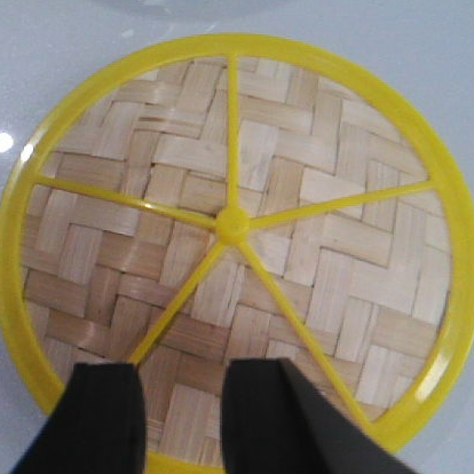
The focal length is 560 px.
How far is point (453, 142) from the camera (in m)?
0.28
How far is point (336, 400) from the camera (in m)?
0.23
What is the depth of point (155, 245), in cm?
23.8
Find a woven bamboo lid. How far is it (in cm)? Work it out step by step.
Location: (218, 205)
Endpoints: (3, 329), (464, 189)
Span in pixels = √((464 - 3)² + (329 - 189)²) = 482 px
Physical span ≈ 21.6 cm
Distance from the camera = focal length · physical span / span in pixels = 560 · 21.6 / 482 = 25.1 cm
